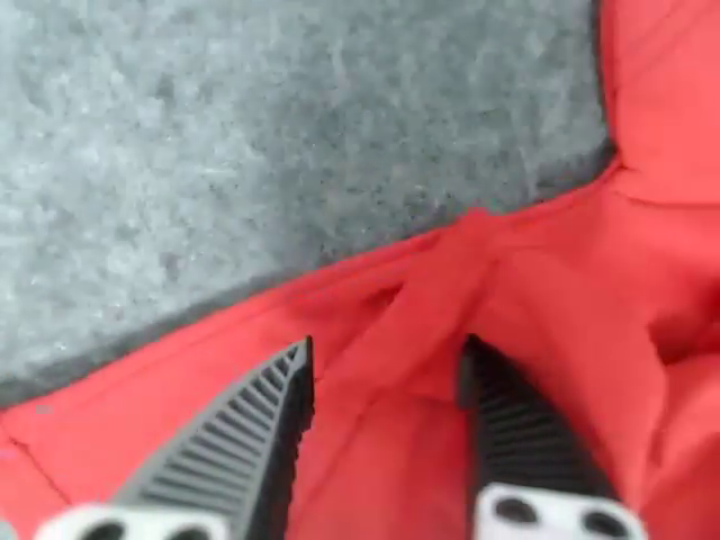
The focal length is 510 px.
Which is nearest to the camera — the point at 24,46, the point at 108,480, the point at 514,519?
the point at 514,519

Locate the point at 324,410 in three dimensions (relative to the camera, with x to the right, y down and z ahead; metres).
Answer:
(-0.009, 0.035, 0.129)

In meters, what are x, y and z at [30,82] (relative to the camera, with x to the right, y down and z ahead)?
(-0.078, -0.045, 0.120)

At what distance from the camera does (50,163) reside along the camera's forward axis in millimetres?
126

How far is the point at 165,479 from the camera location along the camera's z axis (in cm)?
8.2

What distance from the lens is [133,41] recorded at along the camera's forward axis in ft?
0.39

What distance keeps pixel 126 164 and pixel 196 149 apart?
18 millimetres

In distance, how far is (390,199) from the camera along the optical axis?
13.3 centimetres

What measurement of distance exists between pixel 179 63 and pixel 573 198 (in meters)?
0.10

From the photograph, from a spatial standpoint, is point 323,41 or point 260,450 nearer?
point 260,450

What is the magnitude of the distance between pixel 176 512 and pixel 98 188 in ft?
0.29

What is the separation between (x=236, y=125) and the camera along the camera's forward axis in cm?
12.6

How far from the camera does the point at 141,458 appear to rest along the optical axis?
0.15 m

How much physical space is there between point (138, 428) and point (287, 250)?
0.07 meters

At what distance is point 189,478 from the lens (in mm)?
82

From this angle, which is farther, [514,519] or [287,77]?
[287,77]

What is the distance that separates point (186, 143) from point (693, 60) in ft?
0.42

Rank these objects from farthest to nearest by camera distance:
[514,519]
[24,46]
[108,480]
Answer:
[108,480] > [24,46] > [514,519]

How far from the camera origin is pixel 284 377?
111mm

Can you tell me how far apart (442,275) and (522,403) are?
0.04m

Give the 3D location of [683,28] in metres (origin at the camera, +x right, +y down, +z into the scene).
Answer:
(0.080, -0.060, 0.124)

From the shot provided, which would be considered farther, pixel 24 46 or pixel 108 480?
pixel 108 480

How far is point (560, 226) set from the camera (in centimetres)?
13.0
